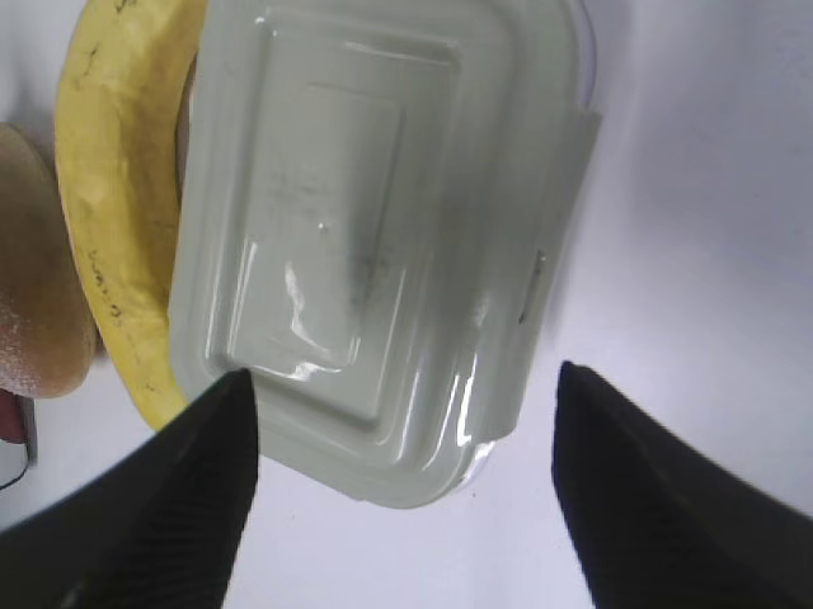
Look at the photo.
Prompt: Looking down the gripper's axis, how far ahead of the tips is the bread seen at column 46, row 322 in centimetres? Answer in JSON.
Response: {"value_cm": 11.9}

Prompt: Relative to the gripper, where exactly is the banana seen at column 134, row 47: left/right, above/below, ahead/behind in centimetres? Answer in JSON. Count right and down and forward as positive.
Response: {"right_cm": -8.8, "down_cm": -5.7, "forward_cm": 12.7}

Prompt: What lateral offset do the fingertips have to make up to be aligned with the bread seen at column 46, row 322 in centimetres? Answer in JSON. Use signs: + is right.
Response: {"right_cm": -13.6}

